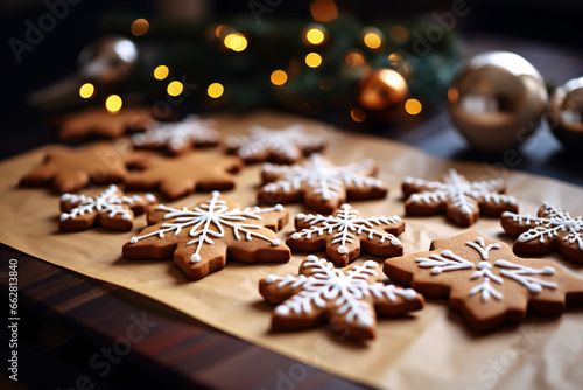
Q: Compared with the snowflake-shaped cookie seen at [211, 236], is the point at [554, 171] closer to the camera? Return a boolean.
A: False
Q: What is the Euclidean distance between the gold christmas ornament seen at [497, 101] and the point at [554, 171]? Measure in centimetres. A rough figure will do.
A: 6
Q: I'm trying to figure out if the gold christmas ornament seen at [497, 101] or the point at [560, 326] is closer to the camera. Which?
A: point at [560, 326]
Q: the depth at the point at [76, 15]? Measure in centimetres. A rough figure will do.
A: 77
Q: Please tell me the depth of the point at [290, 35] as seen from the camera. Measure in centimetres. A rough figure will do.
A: 68
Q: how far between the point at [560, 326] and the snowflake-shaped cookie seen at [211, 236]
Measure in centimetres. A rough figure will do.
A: 18
